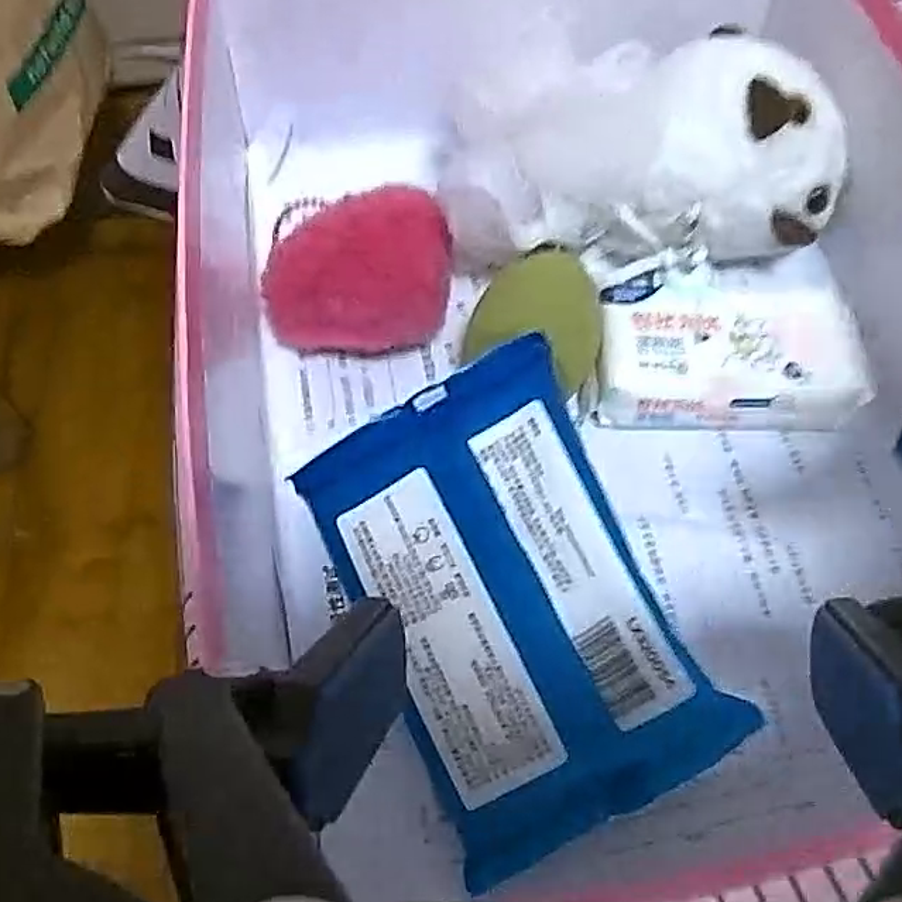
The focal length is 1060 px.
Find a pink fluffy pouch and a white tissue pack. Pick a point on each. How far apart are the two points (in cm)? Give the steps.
Pink fluffy pouch: at (362, 274), depth ≈ 31.1 cm
White tissue pack: at (729, 359), depth ≈ 31.8 cm
Difference across the image ≈ 11.3 cm
Depth difference = 31.8 - 31.1 = 0.7 cm
Straight-line distance = √(difference across the image² + depth difference²) = √(11.3² + 0.7²) = 11.3 cm
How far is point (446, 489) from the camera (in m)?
0.283
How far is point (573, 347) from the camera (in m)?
0.311
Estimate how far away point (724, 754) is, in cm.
24.4
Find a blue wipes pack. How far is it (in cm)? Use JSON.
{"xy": [517, 578], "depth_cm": 26.9}
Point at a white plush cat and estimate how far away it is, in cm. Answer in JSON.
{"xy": [714, 147], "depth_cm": 31.3}
